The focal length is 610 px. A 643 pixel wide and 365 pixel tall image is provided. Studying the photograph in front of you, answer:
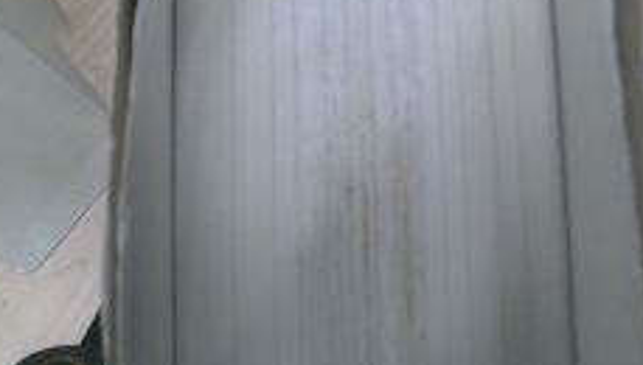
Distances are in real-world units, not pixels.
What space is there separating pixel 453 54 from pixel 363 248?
0.022 metres

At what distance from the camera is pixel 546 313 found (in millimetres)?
62

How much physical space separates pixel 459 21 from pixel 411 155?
0.049 ft

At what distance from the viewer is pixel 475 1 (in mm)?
66

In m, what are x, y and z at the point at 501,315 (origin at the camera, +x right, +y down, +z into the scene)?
(0.018, 0.013, 0.062)

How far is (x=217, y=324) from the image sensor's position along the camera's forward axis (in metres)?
0.062

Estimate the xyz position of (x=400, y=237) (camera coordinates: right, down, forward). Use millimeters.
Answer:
(8, 6, 63)

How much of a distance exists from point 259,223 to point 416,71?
0.89 inches

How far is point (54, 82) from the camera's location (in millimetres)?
285

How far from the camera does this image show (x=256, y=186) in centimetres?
6.4

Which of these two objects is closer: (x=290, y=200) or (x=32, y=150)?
(x=290, y=200)

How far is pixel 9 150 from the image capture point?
277 mm

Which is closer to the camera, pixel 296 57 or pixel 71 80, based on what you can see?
pixel 296 57

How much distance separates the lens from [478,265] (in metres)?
0.063

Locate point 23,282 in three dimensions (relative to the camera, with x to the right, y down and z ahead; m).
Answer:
(-0.138, 0.046, 0.268)

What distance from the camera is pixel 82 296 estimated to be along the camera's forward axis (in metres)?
0.271

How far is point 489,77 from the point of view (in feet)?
0.213

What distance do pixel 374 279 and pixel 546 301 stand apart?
0.017m

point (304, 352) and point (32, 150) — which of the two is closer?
point (304, 352)

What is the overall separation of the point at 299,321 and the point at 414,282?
0.012 metres
